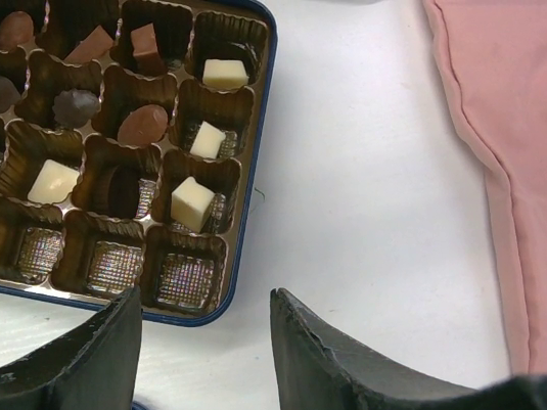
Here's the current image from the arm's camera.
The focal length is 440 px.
Hey, is the chocolate at pixel column 143, row 127 within 9.2 cm of your fingertips right now?
=> no
How far does the pink cloth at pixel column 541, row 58 sit to either side of the jaws? Report lengths in cm.
=> 21.3 cm right
How much approach distance remains between the fingertips and the pink cloth? Report lengths in cm.
=> ~18.8 cm
